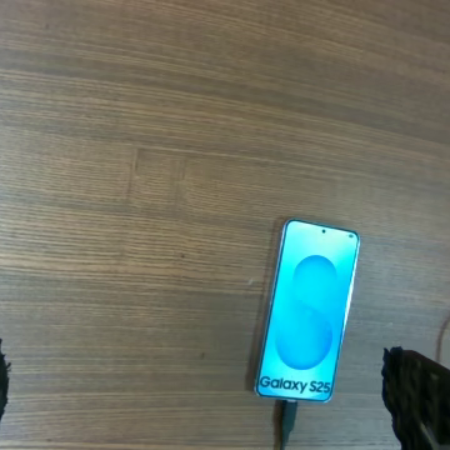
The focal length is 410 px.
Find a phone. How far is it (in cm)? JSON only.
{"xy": [318, 258], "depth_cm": 33.4}
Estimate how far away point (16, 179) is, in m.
0.283
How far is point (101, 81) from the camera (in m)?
0.297
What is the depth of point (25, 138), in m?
0.284
